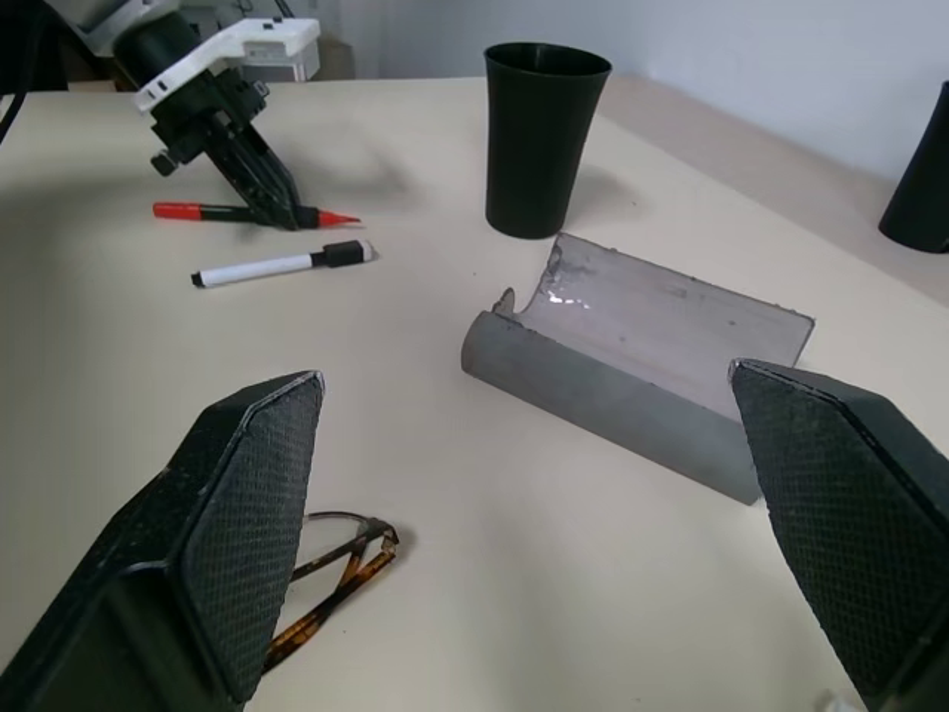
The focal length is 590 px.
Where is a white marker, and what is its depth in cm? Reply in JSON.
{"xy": [358, 251], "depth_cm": 37.9}
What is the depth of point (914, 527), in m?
0.06
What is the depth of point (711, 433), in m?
0.26
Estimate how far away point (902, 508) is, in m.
0.06
